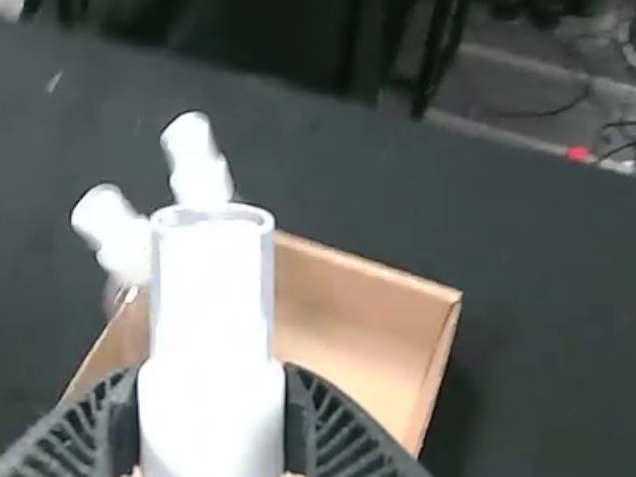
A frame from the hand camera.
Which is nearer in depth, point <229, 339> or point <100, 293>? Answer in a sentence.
Point <229, 339> is the nearer one.
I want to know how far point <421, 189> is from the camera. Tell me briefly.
0.448 meters from the camera.
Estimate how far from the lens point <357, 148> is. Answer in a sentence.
The camera is 0.466 meters from point <357, 148>.
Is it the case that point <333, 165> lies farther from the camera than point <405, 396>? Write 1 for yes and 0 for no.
1
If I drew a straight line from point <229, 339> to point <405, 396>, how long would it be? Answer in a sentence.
I'd say 0.272 meters.
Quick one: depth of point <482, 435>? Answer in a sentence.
Its depth is about 0.362 meters.
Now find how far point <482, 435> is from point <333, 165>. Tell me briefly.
approx 0.187 meters
